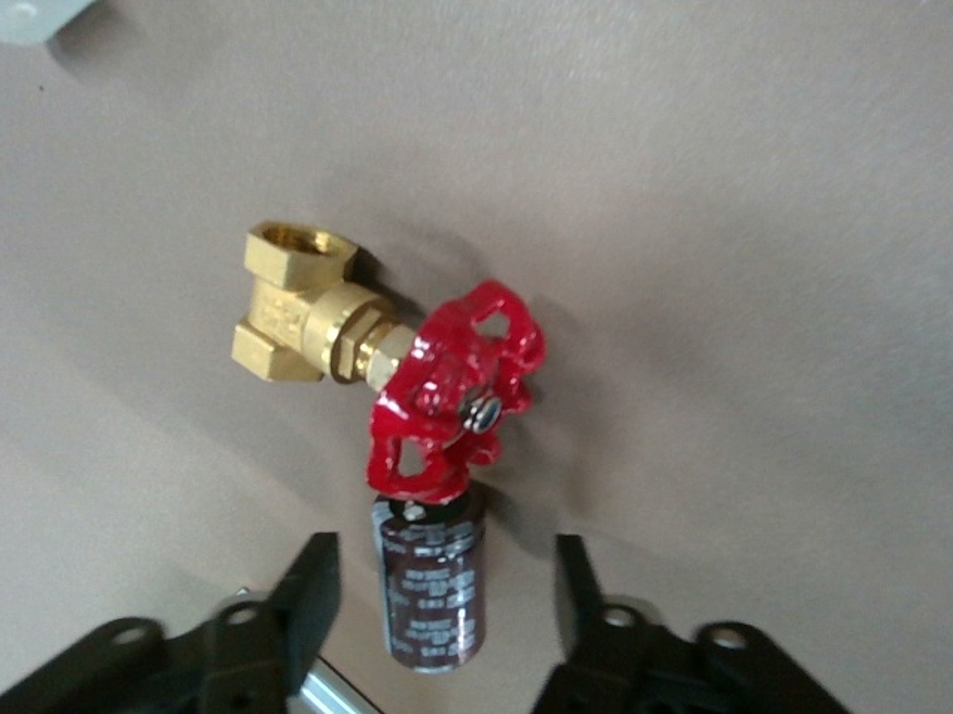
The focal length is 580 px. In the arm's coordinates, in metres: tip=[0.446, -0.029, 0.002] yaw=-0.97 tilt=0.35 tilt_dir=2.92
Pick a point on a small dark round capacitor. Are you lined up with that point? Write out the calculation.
Small dark round capacitor: at (434, 597)
Spot straight below the gripper: (445, 581)
Gap right in the image ≈ 0.003 m
Gap up in the image ≈ 0.009 m (as if seen from straight overhead; perspective puts the point's pixel below the landing spot)
Image right, in the arm's axes = (cos(yaw), sin(yaw)) = (cos(-0.97), sin(-0.97)) = (0.565, -0.825)
Image up, in the arm's axes = (-sin(yaw), cos(yaw)) = (0.825, 0.565)
Move = gap right × image right + gap up × image up = 0.003 × (0.565, -0.825) + 0.009 × (0.825, 0.565) = (0.009, 0.003) m
Goal = tip + move = (0.446, -0.029) + (0.009, 0.003) = (0.455, -0.026) m
Distance to move = √(0.009² + 0.003²) = 0.009 m
Lined up (within 0.02 m)? 0.009 < 0.02, so yes
